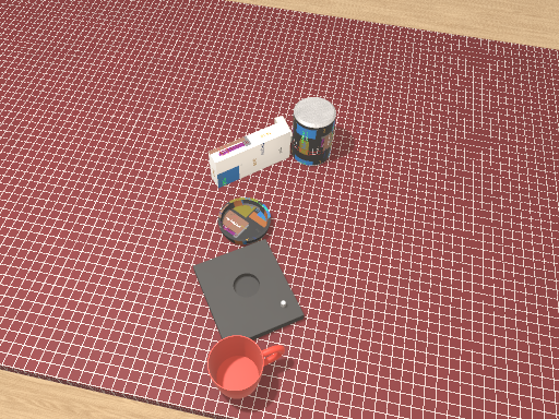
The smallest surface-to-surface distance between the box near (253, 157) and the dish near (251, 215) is 1.8 in.
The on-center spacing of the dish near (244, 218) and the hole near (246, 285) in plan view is 4.8 in.
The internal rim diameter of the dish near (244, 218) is 3.1 in.
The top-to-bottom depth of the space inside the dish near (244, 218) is 0.5 in.
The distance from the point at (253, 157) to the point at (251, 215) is 4.1 in.
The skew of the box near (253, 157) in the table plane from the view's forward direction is 58°.
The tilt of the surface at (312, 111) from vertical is 90°.
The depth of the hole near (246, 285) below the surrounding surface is 0.4 in.
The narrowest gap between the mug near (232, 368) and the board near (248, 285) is 0.3 in.
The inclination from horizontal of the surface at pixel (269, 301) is 0°.
